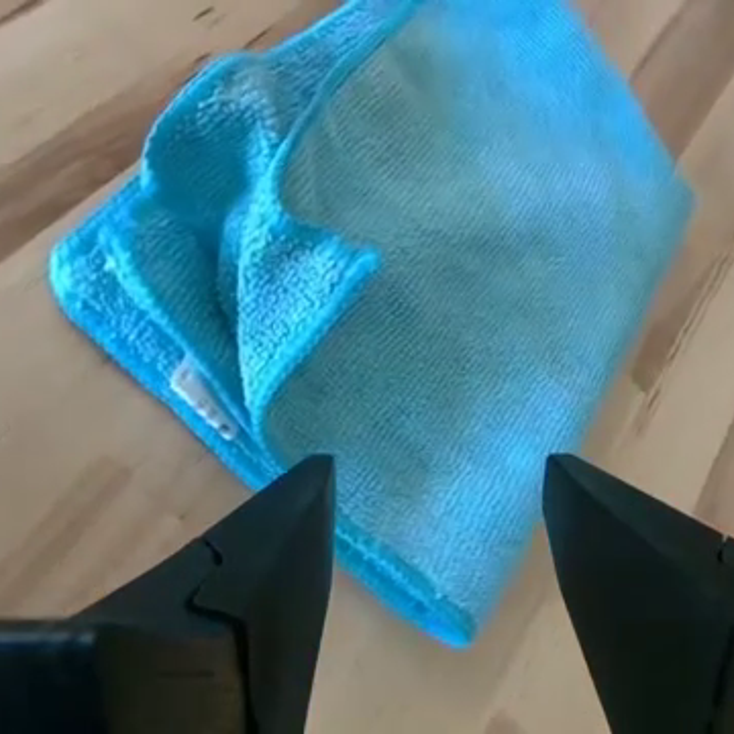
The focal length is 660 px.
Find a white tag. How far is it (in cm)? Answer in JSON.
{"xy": [188, 386], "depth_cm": 14.9}
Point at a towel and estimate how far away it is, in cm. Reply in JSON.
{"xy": [365, 268], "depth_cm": 13.9}
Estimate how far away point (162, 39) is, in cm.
17.9
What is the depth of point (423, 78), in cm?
20.4
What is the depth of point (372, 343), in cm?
17.7
